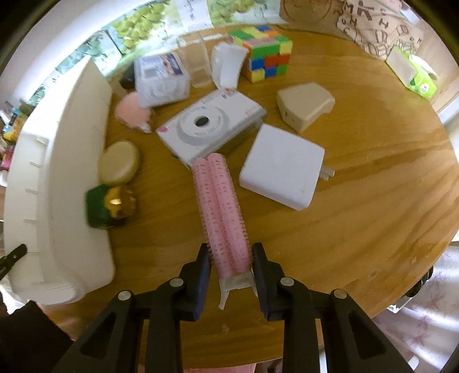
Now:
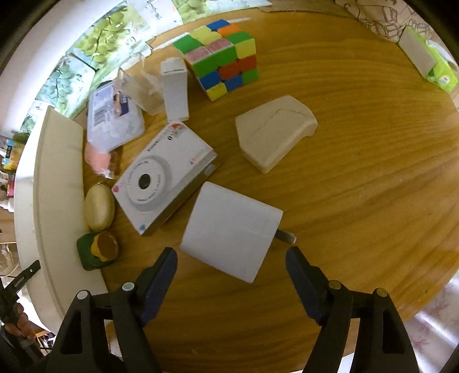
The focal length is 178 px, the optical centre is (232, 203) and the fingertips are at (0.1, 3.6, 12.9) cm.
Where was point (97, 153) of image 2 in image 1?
[137, 108]
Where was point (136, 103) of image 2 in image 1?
[186, 72]
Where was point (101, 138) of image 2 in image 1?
[147, 93]
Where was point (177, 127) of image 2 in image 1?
[230, 90]
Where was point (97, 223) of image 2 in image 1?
[117, 177]
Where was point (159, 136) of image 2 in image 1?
[213, 94]
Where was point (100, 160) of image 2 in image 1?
[138, 114]
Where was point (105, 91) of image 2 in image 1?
[152, 59]
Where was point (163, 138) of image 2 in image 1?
[217, 96]
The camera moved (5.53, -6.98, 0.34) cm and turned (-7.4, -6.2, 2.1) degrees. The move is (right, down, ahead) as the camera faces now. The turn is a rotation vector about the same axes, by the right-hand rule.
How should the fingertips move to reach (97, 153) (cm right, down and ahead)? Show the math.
Same point in image 1: (137, 108)
Lens distortion: too large to triangulate
Estimated depth ≈ 15.9 cm
Right of the camera ≈ -16.0 cm
Down from the camera ≈ -5.8 cm
Offset = (right, down, depth) - fingertips = (-16.0, -5.8, 15.9) - (0.1, 3.6, 12.9) = (-16.1, -9.4, 3.0) cm
Between the fingers? no
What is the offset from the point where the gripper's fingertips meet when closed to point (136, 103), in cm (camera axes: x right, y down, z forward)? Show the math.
Same point in image 1: (186, 72)
Lens distortion: too large to triangulate
Estimated depth ≈ 13.9 cm
Right of the camera ≈ -9.7 cm
Down from the camera ≈ -10.0 cm
Offset = (right, down, depth) - fingertips = (-9.7, -10.0, 13.9) - (0.1, 3.6, 12.9) = (-9.8, -13.6, 1.0) cm
Between the fingers? no
